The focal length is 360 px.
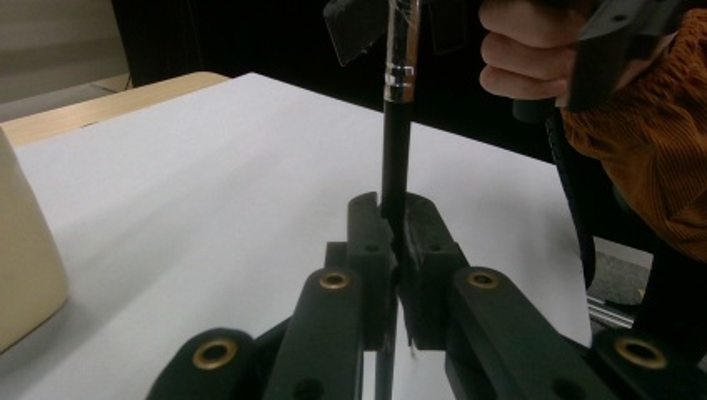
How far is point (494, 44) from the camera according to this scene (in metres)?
0.191

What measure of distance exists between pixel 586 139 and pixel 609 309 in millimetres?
1165

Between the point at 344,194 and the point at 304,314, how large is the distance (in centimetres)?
28.7

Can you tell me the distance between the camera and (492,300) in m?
0.065

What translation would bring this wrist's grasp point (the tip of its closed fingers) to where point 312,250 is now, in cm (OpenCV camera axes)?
(-4.1, 3.2, 16.4)

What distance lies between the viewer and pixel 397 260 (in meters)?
0.094

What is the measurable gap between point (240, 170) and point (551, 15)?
28.0 centimetres

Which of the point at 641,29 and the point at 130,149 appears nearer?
the point at 641,29

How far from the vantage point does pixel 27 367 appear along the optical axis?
17.9 cm

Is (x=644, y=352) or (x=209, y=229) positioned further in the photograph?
(x=209, y=229)

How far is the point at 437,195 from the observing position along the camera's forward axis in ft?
1.212

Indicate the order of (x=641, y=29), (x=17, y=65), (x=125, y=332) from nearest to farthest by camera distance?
(x=641, y=29), (x=125, y=332), (x=17, y=65)

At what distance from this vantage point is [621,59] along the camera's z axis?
97 mm

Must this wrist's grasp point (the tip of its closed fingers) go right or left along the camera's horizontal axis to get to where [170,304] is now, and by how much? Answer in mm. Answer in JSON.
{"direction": "left", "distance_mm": 122}

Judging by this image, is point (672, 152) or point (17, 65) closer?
point (672, 152)

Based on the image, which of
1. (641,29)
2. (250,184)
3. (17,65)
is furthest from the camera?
(17,65)

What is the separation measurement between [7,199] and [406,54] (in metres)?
0.181

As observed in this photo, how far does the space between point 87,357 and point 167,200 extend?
139 mm

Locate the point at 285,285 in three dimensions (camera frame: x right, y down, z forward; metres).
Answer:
(-0.047, 0.059, 0.247)

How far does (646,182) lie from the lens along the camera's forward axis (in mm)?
257

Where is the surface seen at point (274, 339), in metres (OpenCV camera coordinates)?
(-0.015, 0.026, 0.067)

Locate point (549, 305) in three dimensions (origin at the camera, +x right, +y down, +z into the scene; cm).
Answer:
(14.5, 7.9, 26.8)

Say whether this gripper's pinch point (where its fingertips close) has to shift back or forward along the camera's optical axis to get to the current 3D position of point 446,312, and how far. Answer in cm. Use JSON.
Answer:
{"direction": "back", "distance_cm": 3.6}

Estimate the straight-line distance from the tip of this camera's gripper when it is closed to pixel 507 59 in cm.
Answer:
13.5

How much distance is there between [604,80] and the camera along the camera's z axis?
3.89 inches

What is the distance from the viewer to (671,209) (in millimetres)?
258
